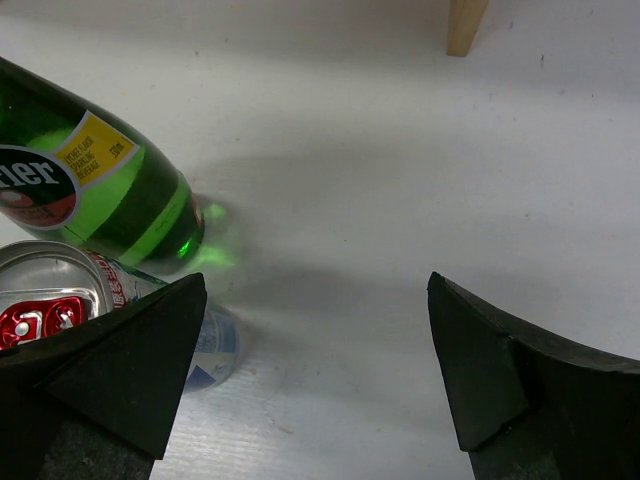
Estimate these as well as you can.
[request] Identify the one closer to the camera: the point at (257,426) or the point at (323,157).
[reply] point at (257,426)
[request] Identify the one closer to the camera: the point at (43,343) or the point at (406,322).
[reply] point at (43,343)
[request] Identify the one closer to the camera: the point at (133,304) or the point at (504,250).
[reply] point at (133,304)
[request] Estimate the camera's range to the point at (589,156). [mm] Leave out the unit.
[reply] 260
